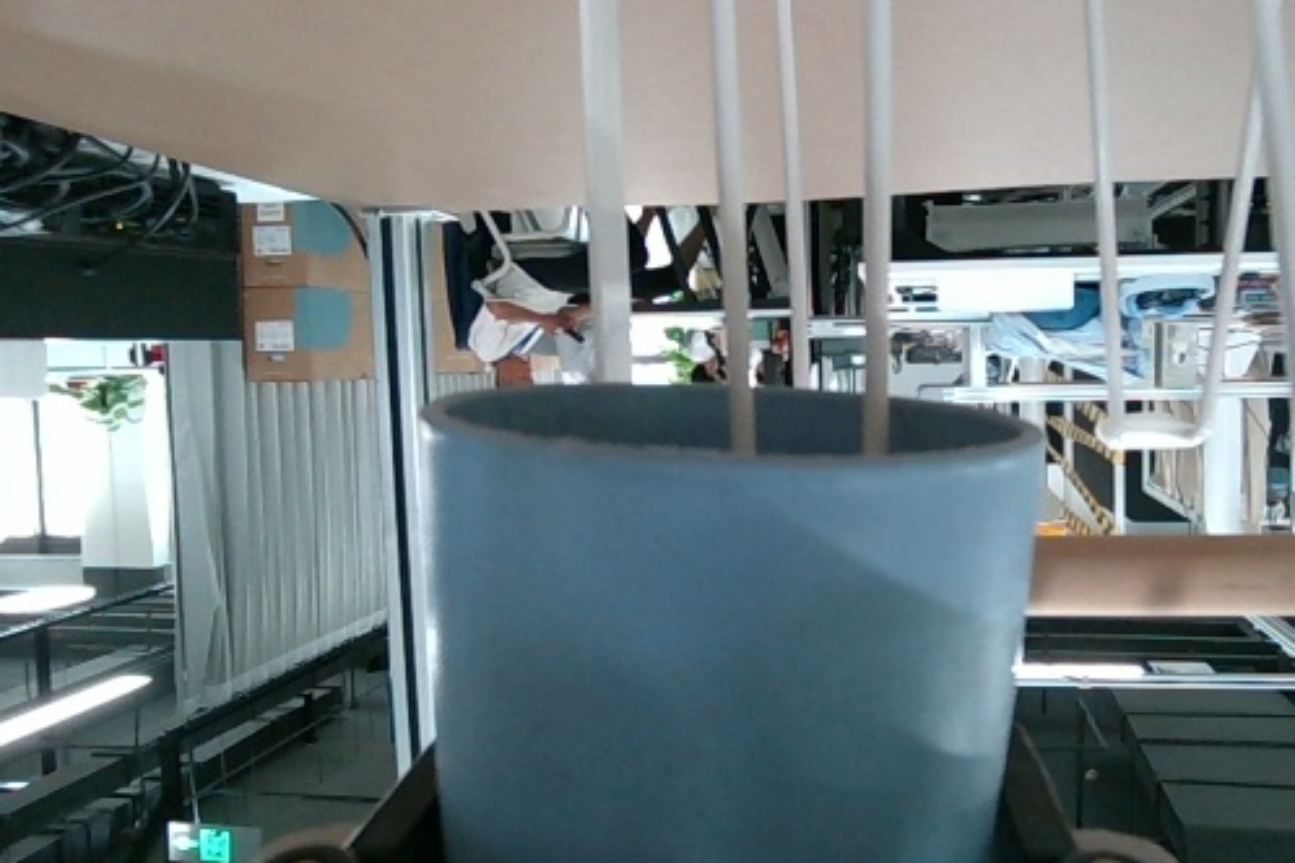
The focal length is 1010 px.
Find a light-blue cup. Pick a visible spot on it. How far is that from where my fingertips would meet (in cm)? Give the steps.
Where the fingertips would meet: at (732, 795), depth ≈ 16.4 cm
Light-blue cup: at (721, 677), depth ≈ 9.9 cm
Forward = object depth − fingertip depth = 9.9 − 16.4 = -6.5 cm
Right of the fingertips ≈ 0.3 cm
Down from the fingertips ≈ -3.7 cm
Total distance = √(forward² + right² + down²) = √((-6.5)² + 0.3² + (-3.7)²) = 7.5 cm
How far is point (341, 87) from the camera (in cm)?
48.6
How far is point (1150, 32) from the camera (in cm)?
42.2
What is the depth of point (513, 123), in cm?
56.6
